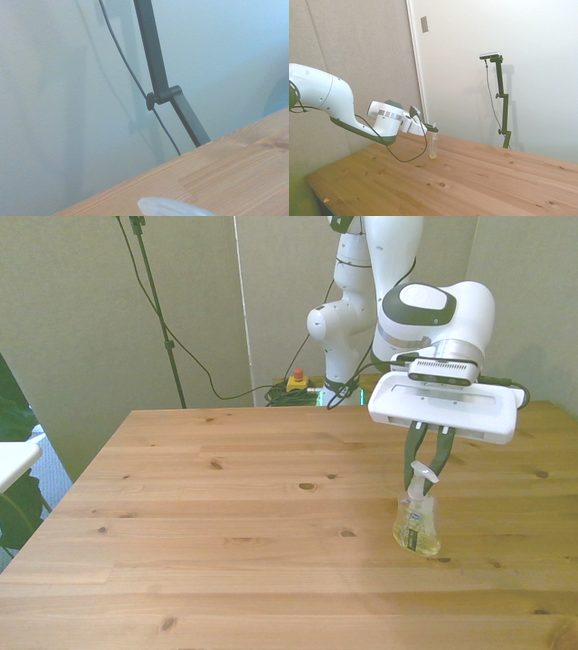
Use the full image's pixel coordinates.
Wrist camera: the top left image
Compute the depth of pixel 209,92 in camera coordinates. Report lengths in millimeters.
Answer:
Looks like 863mm.
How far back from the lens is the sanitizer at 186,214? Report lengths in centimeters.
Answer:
The camera is 34.9cm from the sanitizer at 186,214.
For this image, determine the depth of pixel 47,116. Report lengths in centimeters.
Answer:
About 67.2cm.
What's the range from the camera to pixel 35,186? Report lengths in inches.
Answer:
Roughly 28.3in from the viewpoint.
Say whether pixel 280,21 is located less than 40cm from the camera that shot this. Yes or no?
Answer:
no
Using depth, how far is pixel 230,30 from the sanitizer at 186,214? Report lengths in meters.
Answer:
My estimate is 0.604m.
